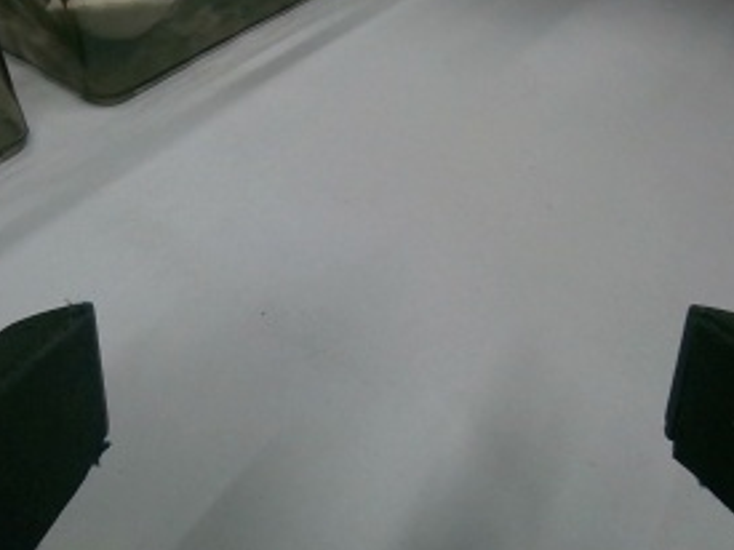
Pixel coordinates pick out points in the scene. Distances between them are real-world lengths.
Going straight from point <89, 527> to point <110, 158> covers 11.7cm.
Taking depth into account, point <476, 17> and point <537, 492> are 23.2cm apart.
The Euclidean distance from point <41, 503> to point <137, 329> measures 8.1cm.
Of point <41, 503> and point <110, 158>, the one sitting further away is point <110, 158>.
